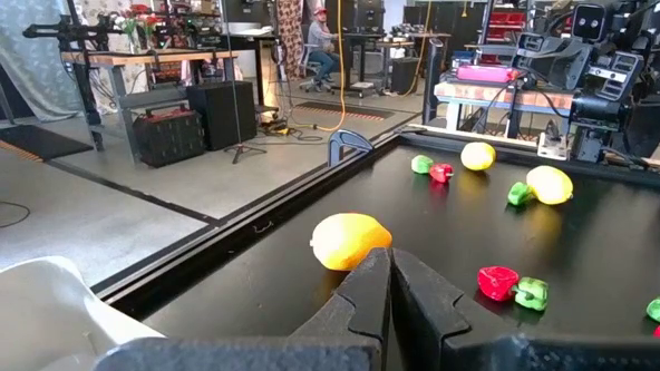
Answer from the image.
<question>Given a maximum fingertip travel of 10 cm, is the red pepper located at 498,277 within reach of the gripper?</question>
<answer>Nope</answer>
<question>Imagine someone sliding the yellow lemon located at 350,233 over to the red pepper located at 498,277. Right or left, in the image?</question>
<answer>Right</answer>
